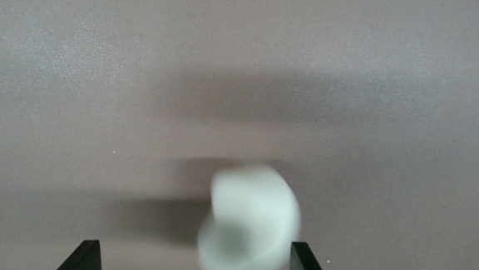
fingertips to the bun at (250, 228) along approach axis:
5.3cm
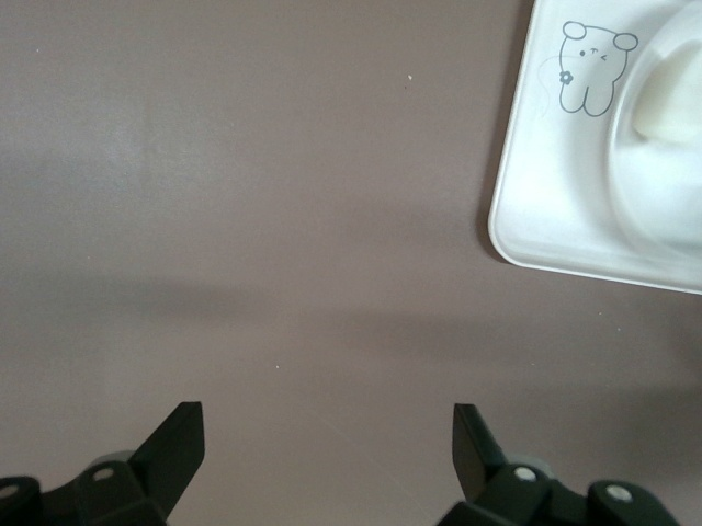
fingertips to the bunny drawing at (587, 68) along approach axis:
17.2cm
